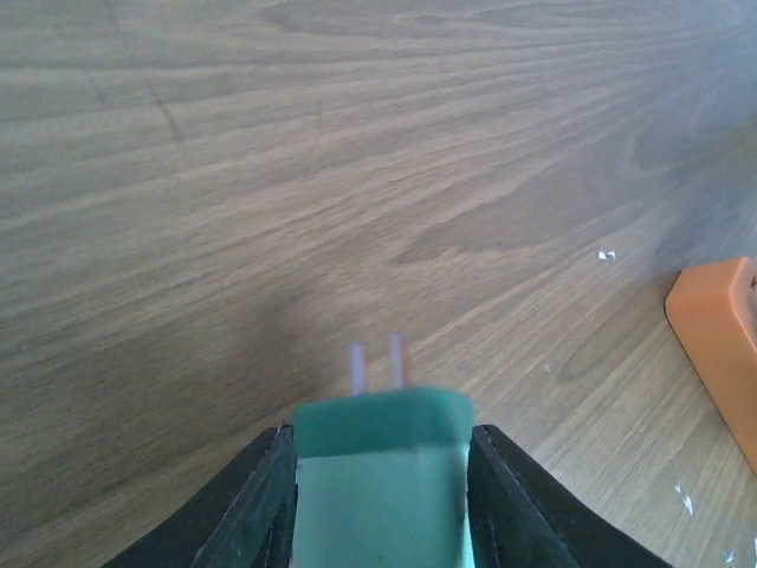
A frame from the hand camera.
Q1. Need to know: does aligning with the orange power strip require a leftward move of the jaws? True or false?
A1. False

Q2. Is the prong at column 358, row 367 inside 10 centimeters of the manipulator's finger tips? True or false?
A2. True

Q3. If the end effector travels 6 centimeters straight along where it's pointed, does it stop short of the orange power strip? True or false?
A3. True

